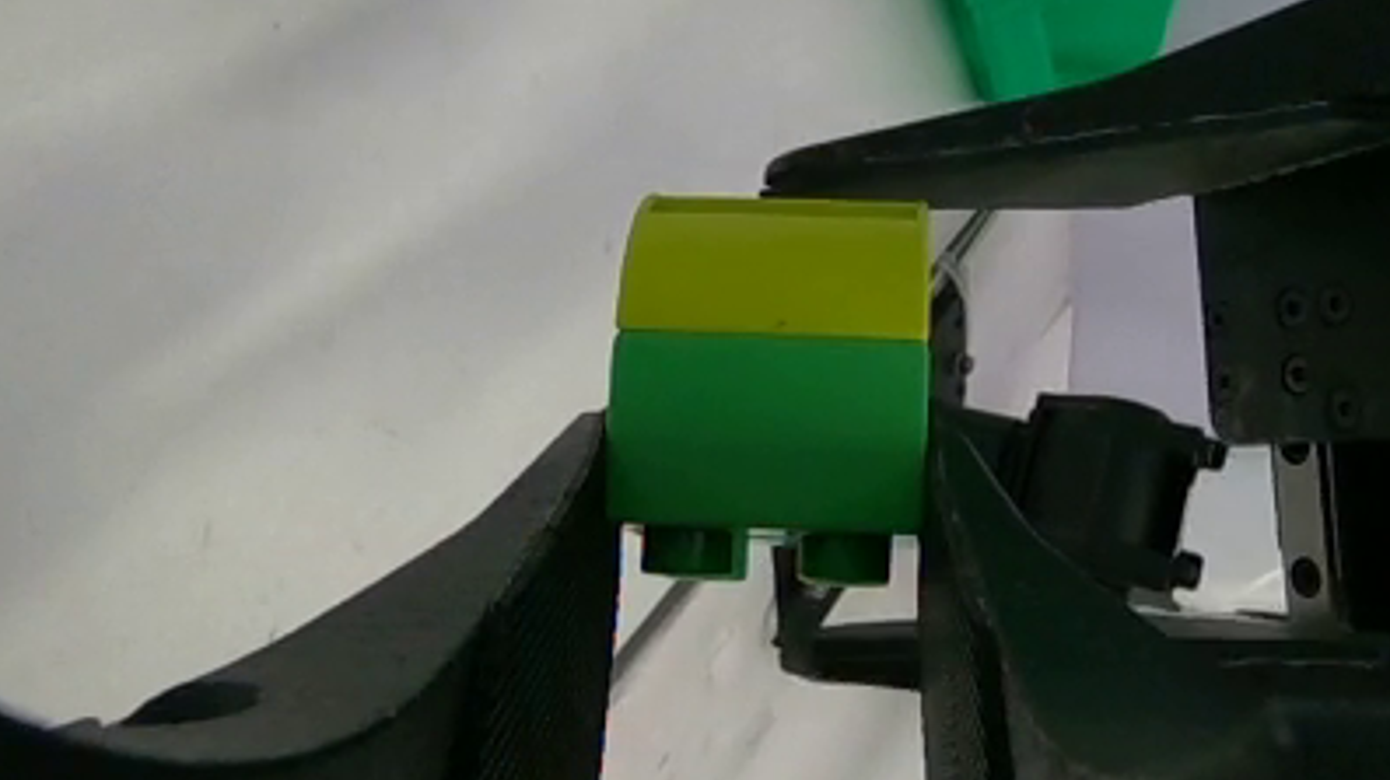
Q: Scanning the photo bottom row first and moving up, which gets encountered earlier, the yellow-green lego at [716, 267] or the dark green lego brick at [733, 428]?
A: The dark green lego brick.
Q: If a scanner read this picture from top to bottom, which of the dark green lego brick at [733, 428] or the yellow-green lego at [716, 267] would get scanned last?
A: The dark green lego brick.
